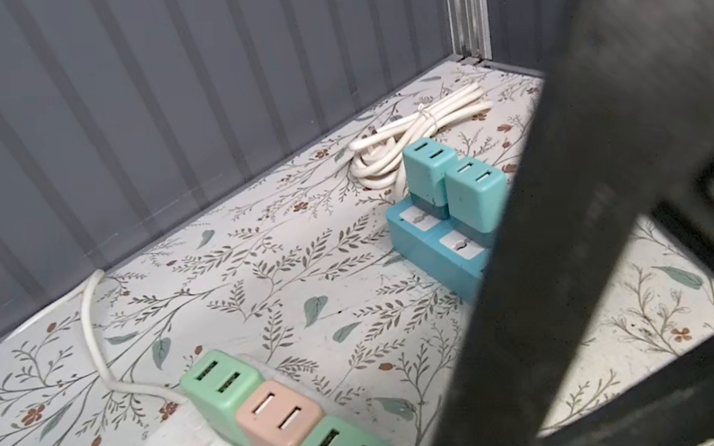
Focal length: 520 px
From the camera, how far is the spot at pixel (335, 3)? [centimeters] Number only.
64.9
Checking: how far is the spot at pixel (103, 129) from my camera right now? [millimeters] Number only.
537
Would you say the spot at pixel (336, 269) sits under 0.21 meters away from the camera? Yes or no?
no
